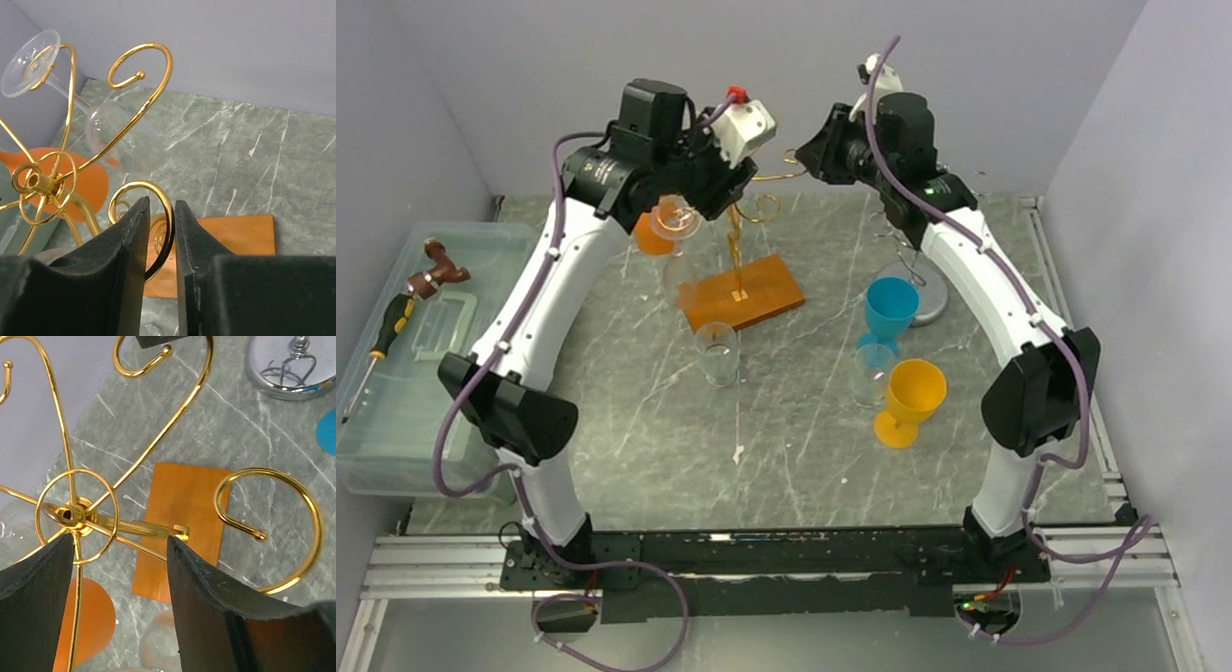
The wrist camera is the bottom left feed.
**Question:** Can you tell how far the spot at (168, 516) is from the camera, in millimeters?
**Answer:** Roughly 471 millimeters from the viewpoint.

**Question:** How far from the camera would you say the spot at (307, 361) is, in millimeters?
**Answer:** Around 460 millimeters.

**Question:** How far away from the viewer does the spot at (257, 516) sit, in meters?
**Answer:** Roughly 0.462 meters.

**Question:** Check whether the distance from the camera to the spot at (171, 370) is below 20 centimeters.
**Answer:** No.

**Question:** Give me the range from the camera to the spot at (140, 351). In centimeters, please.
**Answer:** Close to 54.4 centimeters.

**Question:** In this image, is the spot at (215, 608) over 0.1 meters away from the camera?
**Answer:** No.

